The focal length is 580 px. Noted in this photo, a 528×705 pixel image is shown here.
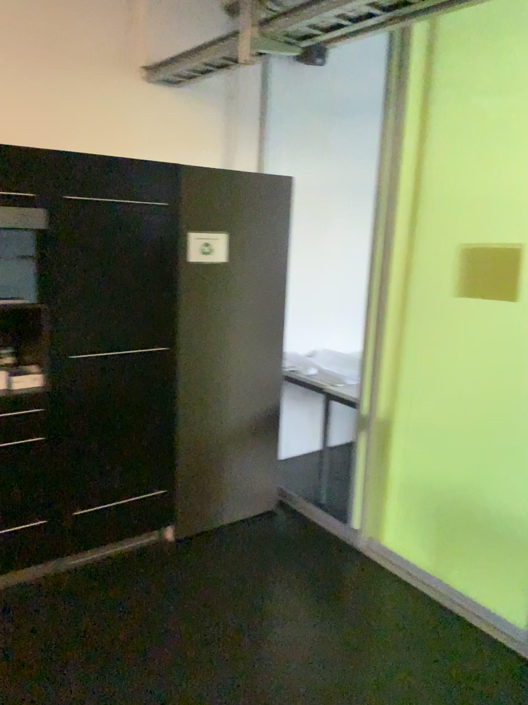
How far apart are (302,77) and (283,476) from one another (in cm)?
268

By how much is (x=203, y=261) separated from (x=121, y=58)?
46.3 inches

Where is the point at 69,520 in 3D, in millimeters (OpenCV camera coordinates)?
(-893, 807, 2682)

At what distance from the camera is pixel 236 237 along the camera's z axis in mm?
2939

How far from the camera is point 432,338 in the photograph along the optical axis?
258cm

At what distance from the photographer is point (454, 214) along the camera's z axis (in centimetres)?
244

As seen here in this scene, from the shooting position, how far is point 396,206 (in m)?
2.68

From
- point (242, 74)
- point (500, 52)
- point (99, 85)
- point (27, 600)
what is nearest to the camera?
point (500, 52)

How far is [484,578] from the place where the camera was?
2.47m

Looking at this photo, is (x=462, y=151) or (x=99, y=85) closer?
(x=462, y=151)

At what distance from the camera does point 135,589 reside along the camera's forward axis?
8.53 feet

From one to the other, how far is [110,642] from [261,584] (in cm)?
72

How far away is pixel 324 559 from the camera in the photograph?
293 centimetres

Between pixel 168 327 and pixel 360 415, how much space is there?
3.45 feet

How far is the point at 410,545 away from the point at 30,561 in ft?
5.81

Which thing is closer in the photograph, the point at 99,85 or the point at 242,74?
the point at 99,85

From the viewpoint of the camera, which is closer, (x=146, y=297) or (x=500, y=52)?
(x=500, y=52)

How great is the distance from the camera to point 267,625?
241 cm

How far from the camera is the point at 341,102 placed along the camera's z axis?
156 inches

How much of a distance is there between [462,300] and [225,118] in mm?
1872

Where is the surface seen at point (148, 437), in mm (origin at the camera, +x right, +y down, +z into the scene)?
(-560, 455, 2855)

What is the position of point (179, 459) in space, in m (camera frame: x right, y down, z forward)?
(-0.43, 0.59, 2.98)

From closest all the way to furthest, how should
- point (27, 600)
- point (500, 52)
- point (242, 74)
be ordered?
1. point (500, 52)
2. point (27, 600)
3. point (242, 74)
